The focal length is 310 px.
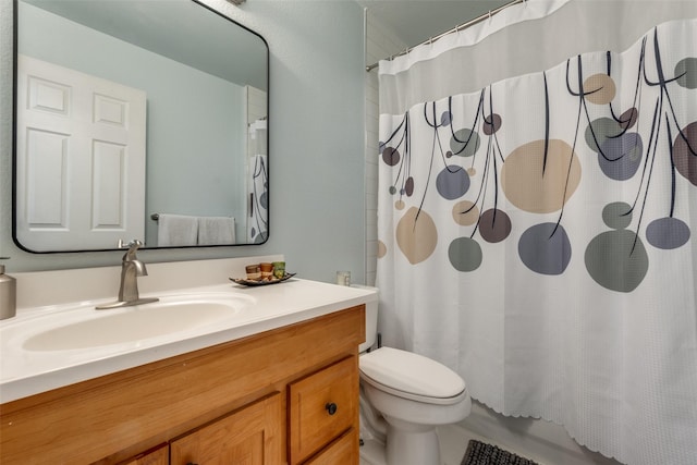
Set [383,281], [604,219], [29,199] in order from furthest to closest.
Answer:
[383,281] → [604,219] → [29,199]

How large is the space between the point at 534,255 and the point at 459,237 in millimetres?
322

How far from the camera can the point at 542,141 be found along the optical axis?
50.1 inches

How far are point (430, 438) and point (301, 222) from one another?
3.49 ft

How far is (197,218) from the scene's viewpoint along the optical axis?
42.9 inches

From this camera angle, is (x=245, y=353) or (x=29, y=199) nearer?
(x=245, y=353)

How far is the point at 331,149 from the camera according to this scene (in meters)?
1.61

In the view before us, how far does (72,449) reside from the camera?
45 centimetres

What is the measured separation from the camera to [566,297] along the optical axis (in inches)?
48.4

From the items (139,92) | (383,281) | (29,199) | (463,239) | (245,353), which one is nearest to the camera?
(245,353)

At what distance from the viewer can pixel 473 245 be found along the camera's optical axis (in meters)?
1.46

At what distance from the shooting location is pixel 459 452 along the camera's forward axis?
1.46 metres

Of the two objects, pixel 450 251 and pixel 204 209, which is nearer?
pixel 204 209

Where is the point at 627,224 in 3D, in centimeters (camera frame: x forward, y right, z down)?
(110, 100, -3)

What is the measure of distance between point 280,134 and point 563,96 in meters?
1.16

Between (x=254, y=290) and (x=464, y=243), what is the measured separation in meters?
1.00

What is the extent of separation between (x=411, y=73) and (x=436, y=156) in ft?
1.66

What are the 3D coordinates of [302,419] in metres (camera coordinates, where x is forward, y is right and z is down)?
(0.75, -0.11, 0.46)

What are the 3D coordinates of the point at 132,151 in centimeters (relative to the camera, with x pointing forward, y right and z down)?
(94, -66, -25)

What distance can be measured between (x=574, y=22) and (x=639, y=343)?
1.22 m

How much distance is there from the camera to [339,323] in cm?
85

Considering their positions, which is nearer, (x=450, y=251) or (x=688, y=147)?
(x=688, y=147)

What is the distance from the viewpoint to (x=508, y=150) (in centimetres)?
136
